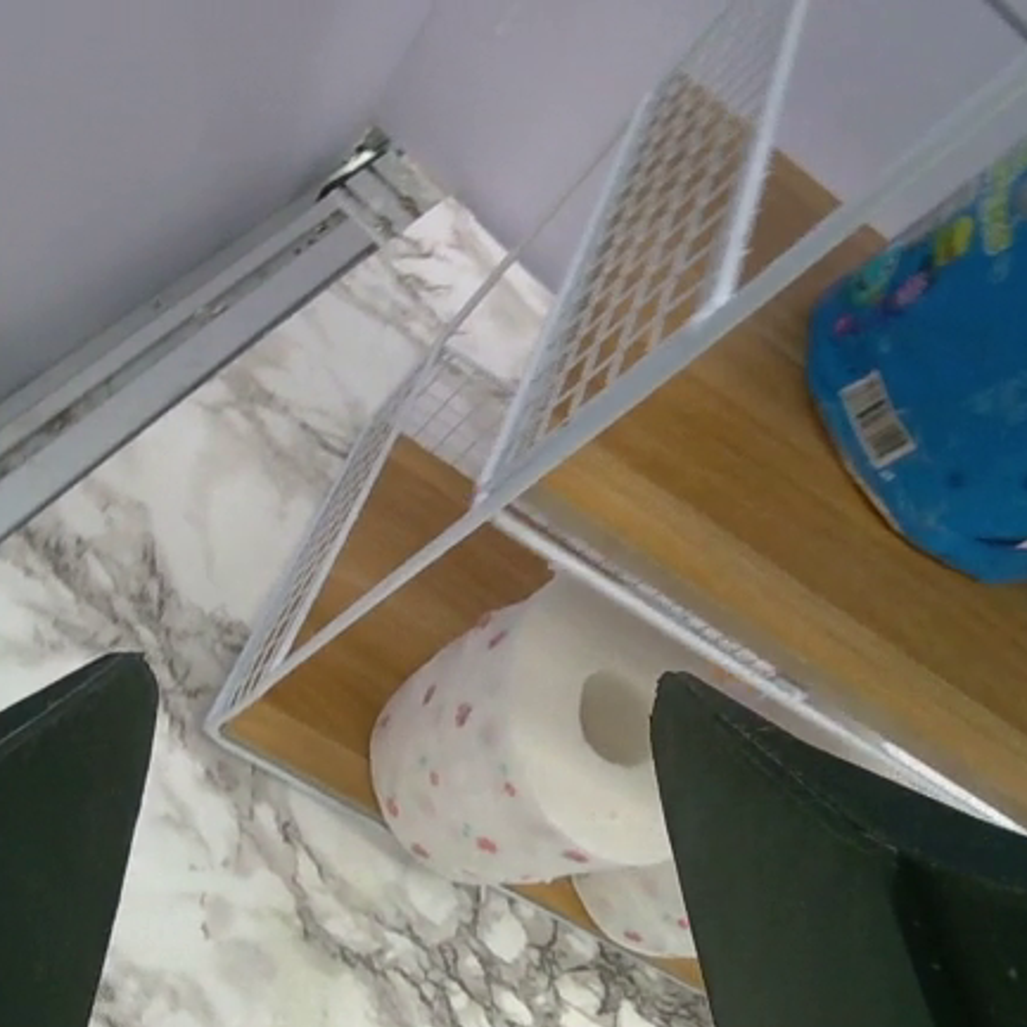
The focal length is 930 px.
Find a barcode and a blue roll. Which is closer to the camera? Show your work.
Barcode: pixel (885, 439), depth ≈ 25.3 cm
Blue roll: pixel (997, 366), depth ≈ 22.6 cm
Compare the depths: 22.6 < 25.3
Closer: blue roll
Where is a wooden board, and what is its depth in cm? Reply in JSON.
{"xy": [311, 724], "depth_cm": 42.2}
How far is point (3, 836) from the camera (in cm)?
10.0
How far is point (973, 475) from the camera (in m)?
0.24
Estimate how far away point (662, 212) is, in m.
0.22
